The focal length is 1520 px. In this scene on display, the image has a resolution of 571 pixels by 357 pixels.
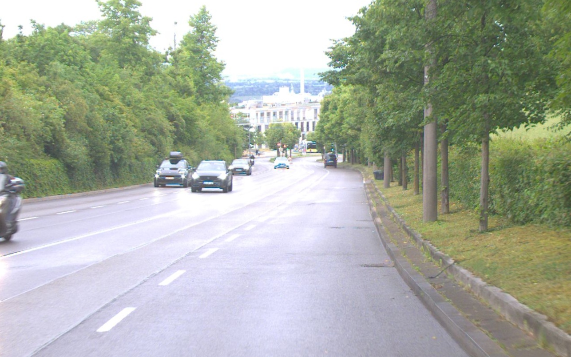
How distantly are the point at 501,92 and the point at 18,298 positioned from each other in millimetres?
10354

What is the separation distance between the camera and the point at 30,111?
59.5m

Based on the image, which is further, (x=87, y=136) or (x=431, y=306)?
(x=87, y=136)

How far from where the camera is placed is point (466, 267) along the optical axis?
1917 cm

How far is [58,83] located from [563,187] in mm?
53656

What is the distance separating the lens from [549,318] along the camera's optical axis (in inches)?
494

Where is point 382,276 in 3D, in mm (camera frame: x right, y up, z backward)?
(1387, -1393, -21676)

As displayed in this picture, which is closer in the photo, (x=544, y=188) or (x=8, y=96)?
(x=544, y=188)

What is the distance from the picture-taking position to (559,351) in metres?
11.5

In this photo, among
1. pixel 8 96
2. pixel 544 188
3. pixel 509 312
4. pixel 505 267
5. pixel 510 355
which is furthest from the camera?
pixel 8 96

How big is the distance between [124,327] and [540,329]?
13.7ft

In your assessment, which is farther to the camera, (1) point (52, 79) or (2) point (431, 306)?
(1) point (52, 79)

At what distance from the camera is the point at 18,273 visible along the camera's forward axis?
70.2 feet

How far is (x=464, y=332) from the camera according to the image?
1355cm

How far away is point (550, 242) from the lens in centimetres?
1974

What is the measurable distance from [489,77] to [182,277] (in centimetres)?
691

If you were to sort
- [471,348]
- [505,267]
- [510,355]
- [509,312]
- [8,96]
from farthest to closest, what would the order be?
1. [8,96]
2. [505,267]
3. [509,312]
4. [471,348]
5. [510,355]

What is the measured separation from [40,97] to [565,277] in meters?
50.6

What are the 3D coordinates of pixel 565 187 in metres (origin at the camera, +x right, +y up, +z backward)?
(4.01, -0.13, -21.90)

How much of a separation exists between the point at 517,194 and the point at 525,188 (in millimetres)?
1586

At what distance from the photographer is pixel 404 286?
19.9 metres

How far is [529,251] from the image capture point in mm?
19060

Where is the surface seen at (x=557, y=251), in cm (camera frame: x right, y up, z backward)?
(328, -88, -1837)
